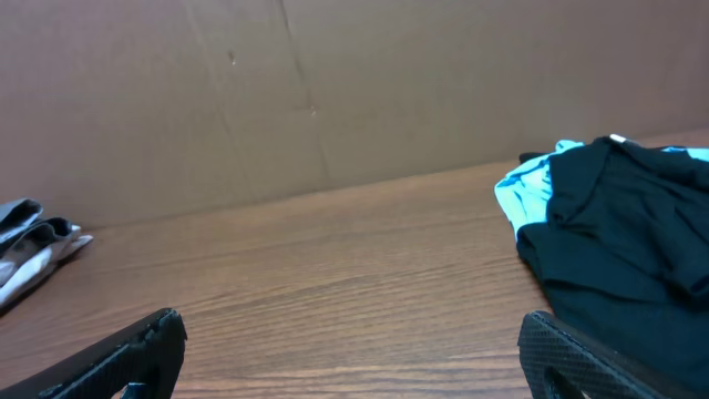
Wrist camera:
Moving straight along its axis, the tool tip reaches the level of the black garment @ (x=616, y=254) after 19.4 centimetres.
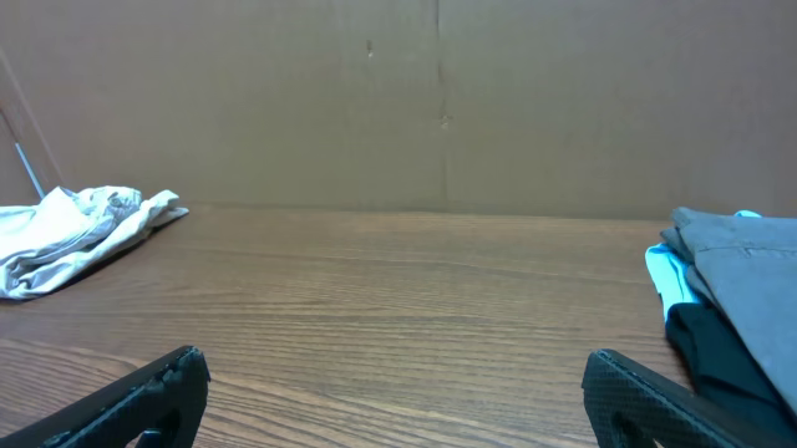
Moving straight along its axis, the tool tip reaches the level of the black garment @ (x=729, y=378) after 13.6 centimetres.
